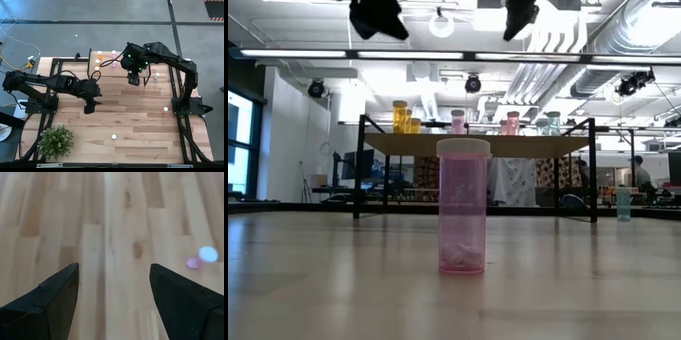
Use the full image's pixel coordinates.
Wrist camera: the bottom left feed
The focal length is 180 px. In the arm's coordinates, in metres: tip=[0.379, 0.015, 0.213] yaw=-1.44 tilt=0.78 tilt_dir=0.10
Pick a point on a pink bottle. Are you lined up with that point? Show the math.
Pink bottle: at (201, 257)
Where the gripper would land, going straight down: (104, 306)
Offset right in the image ≈ 0.159 m
Offset up in the image ≈ 0.071 m
Image right, in the arm's axes = (cos(yaw), sin(yaw)) = (cos(-1.44), sin(-1.44)) = (0.130, -0.991)
Image up, in the arm's axes = (-sin(yaw), cos(yaw)) = (0.991, 0.130)
Move = offset right * image right + offset up * image up = 0.159 * (0.130, -0.991) + 0.071 * (0.991, 0.130) = (0.091, -0.148) m
Goal = tip + move = (0.379, 0.015) + (0.091, -0.148) = (0.470, -0.133) m
Length of the move = sqrt(0.091^2 + (-0.148)^2) = 0.174 m
Lined up (within 0.02 m)? 0.174 >= 0.02, so no
